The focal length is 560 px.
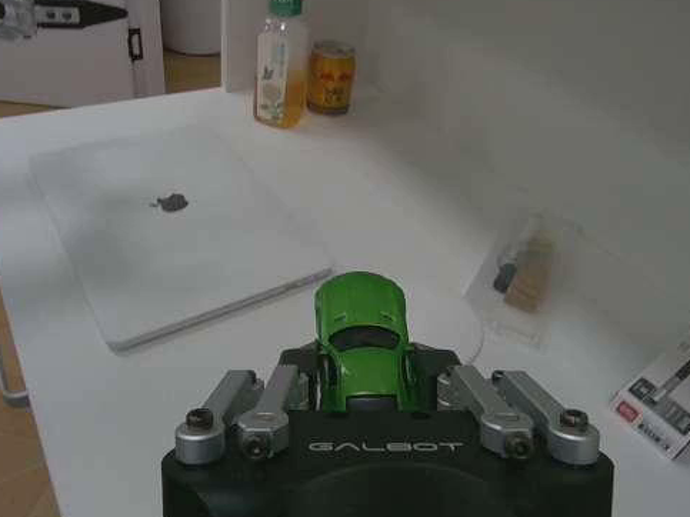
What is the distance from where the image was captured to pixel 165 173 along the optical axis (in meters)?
0.612

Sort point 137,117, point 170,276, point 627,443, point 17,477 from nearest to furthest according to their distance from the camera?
point 627,443, point 170,276, point 137,117, point 17,477

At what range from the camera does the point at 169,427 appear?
0.404 m

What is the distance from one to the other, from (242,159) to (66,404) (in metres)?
0.347

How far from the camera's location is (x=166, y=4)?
2477 mm

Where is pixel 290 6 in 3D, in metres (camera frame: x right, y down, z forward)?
(-0.066, -0.306, 0.661)

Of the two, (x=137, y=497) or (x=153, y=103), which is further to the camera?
(x=153, y=103)

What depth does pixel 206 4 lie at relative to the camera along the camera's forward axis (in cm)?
250.2

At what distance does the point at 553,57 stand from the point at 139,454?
575mm

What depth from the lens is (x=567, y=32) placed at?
600mm

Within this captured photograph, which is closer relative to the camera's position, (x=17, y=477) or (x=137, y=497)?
(x=137, y=497)

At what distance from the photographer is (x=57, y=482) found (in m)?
0.365

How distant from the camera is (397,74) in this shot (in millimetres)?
855

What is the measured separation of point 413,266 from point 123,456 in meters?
0.319

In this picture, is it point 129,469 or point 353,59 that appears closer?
point 129,469

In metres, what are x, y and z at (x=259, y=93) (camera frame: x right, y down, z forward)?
(-0.114, -0.219, 0.731)

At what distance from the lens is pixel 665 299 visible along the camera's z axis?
0.587 metres

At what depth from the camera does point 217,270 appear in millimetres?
515

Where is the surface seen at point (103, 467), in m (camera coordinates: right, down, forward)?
(-0.162, 0.140, 0.376)

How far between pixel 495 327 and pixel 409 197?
0.699 ft

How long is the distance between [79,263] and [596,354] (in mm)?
475

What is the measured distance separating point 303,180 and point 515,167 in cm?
27.3

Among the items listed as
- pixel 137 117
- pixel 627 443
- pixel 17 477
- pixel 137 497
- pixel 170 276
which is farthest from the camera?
pixel 17 477
